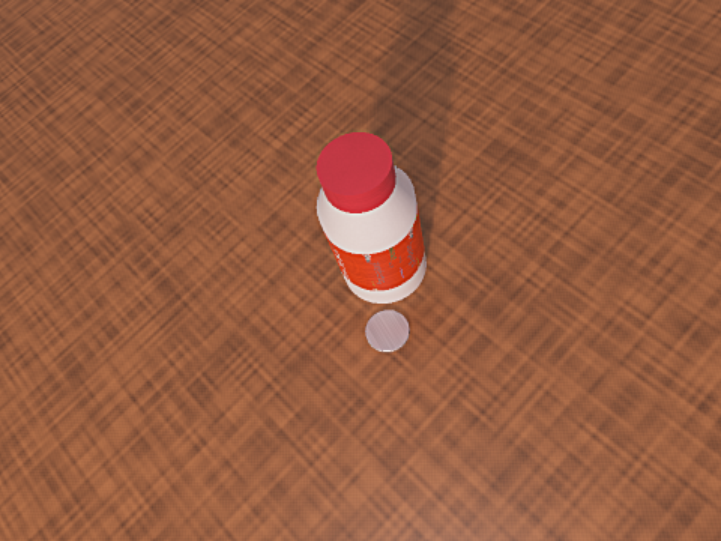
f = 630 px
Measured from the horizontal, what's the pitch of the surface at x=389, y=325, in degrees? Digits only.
0
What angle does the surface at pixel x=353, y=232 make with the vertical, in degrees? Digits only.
26
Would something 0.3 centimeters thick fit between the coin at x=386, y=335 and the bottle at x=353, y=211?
Yes
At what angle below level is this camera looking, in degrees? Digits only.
61
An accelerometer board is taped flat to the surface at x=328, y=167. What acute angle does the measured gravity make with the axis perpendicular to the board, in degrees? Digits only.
0
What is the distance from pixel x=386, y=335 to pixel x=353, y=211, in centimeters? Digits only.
7.8
